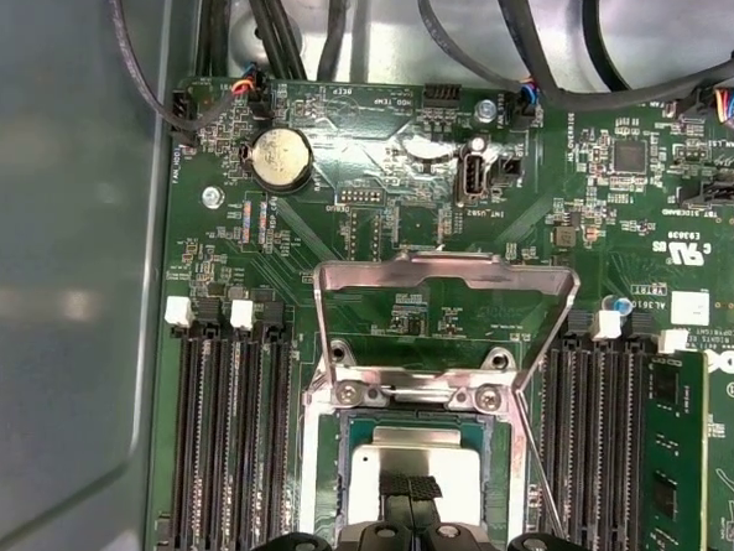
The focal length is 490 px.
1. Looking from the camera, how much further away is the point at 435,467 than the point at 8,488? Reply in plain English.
About 0.052 m.
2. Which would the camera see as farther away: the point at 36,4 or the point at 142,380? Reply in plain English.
The point at 142,380 is further away.
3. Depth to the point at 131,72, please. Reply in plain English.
Roughly 0.141 m.
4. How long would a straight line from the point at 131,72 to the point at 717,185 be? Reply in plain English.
I'd say 0.187 m.
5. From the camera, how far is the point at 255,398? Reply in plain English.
I'd say 0.165 m.
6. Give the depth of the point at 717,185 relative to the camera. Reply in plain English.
Estimated at 0.161 m.
